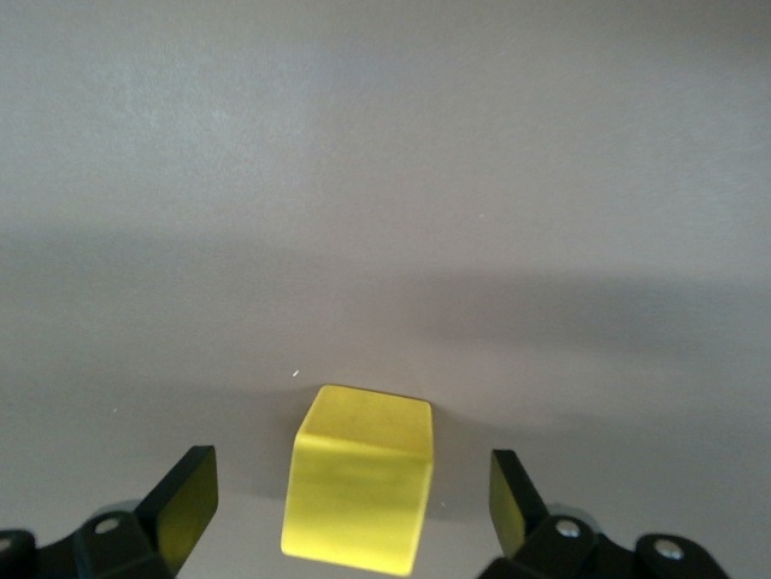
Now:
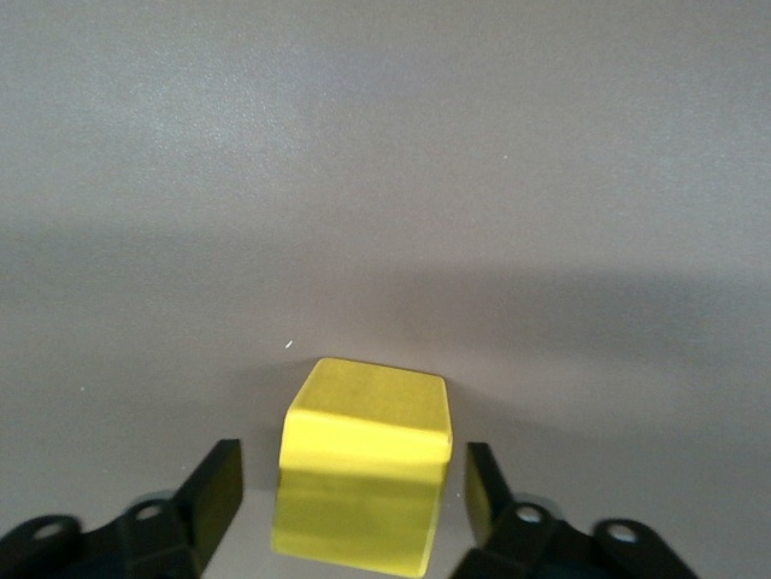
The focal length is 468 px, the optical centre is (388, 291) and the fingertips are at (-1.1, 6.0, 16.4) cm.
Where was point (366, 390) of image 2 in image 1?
[362, 416]
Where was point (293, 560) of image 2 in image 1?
[300, 560]
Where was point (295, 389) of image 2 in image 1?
[301, 414]
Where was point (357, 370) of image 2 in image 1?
[354, 397]
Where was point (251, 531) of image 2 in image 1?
[261, 535]
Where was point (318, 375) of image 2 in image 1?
[322, 402]
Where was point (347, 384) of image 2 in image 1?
[346, 410]
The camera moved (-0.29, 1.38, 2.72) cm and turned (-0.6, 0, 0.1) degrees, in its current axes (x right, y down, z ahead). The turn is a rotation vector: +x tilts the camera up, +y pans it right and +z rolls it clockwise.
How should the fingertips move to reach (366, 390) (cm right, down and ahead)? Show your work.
In image 1: (362, 416)
Lens distortion: small
Corrected for the turn = (362, 416) rotated by (0.6, 0, -0.1) degrees = (362, 411)
Disparity in y = 411 - 390 = 21 px
Pixels from centre = 411 - 291 = 120 px
Depth = (focal length · move down - pixels from centre · move ahead) / disparity = (468 · 1.38 - 120 · 2.72) / 21 = (645.84 - 326.4) / 21 = 319.44 / 21 = 15.2 cm
Right of the camera = (x - centre x) · depth / focal length = (366 - 388) · 15.2 / 468 = -0.7 cm
Down from the camera = (y - centre y) · depth / focal length = (390 - 291) · 15.2 / 468 = 3.2 cm
Offset = (right, down, depth) - fingertips = (-0.7, 3.2, 15.2) - (-1.1, 6.0, 16.4) = (0.4, -2.8, -1.2) cm
If I closed now, would that point be between the fingertips? no
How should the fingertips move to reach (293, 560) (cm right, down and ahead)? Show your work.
In image 1: (300, 560)
Lens distortion: small
Corrected for the turn = (300, 560) rotated by (0.6, 0, -0.1) degrees = (301, 554)
Disparity in x = 301 - 293 = 8 px, too small to triangulate
Depth ≈ 19.9 cm
Right of the camera ≈ -4.1 cm
Down from the camera ≈ 11.6 cm
Offset = (right, down, depth) - fingertips = (-4.1, 11.6, 19.9) - (-1.1, 6.0, 16.4) = (-3.0, 5.6, 3.5) cm
If I closed now, would that point be between the fingertips? no
